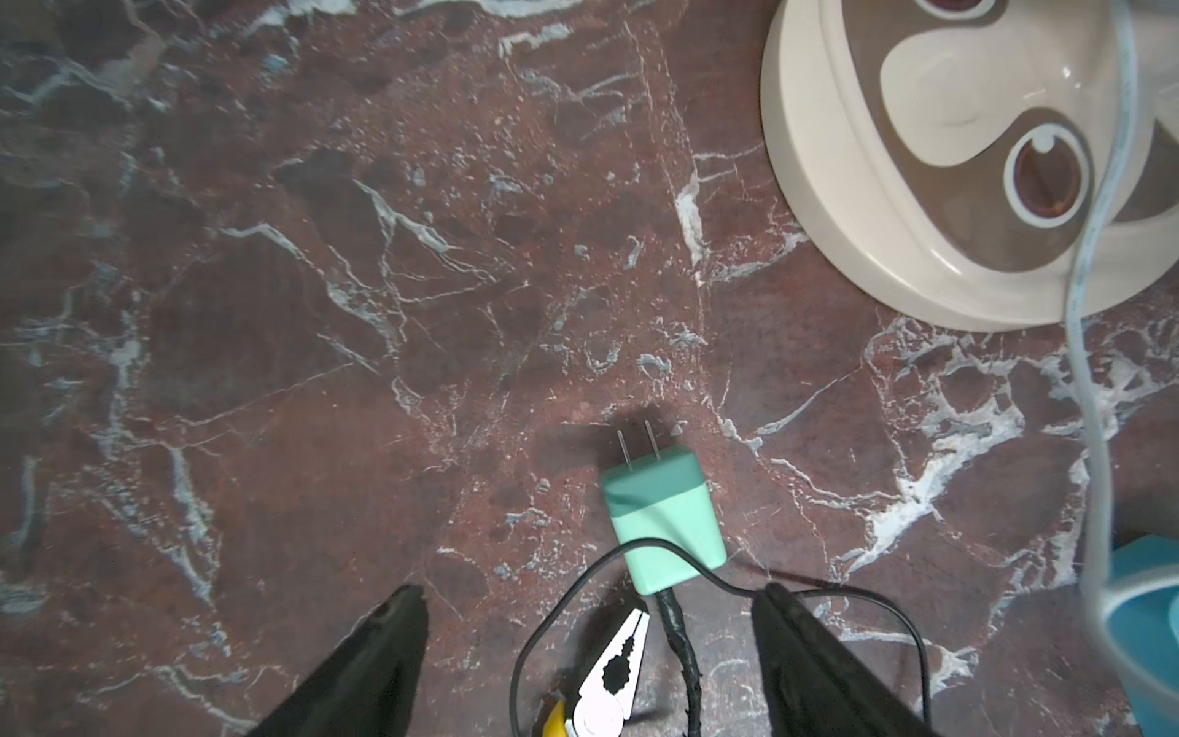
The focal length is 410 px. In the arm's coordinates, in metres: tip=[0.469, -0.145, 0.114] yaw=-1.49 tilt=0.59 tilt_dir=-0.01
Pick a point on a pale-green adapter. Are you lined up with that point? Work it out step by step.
Pale-green adapter: at (664, 516)
Where the gripper would land: (576, 508)
Gap right in the picture ≈ 0.034 m
Gap up in the picture ≈ 0.002 m
Picture right, in the arm's axes = (cos(yaw), sin(yaw)) = (cos(-1.49), sin(-1.49)) = (0.081, -0.997)
Picture up, in the arm's axes = (-sin(yaw), cos(yaw)) = (0.997, 0.081)
Move = gap right · picture right + gap up · picture up = 0.034 · (0.081, -0.997) + 0.002 · (0.997, 0.081) = (0.005, -0.034) m
Target = tip + move = (0.469, -0.145) + (0.005, -0.034) = (0.474, -0.179) m
Distance to move = √(0.005² + (-0.034)²) = 0.034 m
Lined up (within 0.02 m)? 0.034 ≥ 0.02, so no
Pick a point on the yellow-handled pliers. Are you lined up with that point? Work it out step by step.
Yellow-handled pliers: at (613, 682)
Where the gripper would land: (576, 508)
Gap right in the picture ≈ 0.015 m
Gap up in the picture ≈ -0.063 m
Picture right, in the arm's axes = (cos(yaw), sin(yaw)) = (cos(-1.49), sin(-1.49)) = (0.081, -0.997)
Picture up, in the arm's axes = (-sin(yaw), cos(yaw)) = (0.997, 0.081)
Move = gap right · picture right + gap up · picture up = 0.015 · (0.081, -0.997) + (-0.063) · (0.997, 0.081) = (-0.062, -0.020) m
Target = tip + move = (0.469, -0.145) + (-0.062, -0.020) = (0.407, -0.165) m
Distance to move = √((-0.062)² + (-0.020)²) = 0.065 m
Lined up (within 0.02 m)? 0.065 ≥ 0.02, so no
